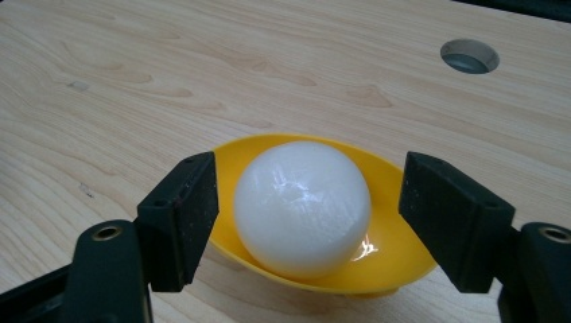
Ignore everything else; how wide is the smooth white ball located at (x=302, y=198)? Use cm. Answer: My estimate is 6.1 cm.
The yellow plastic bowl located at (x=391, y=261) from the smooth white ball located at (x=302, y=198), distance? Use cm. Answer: Approximately 5.6 cm.
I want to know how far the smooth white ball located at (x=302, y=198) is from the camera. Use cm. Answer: Roughly 12.9 cm from the viewpoint.
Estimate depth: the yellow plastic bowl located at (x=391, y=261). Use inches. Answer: Approximately 5.6 in.
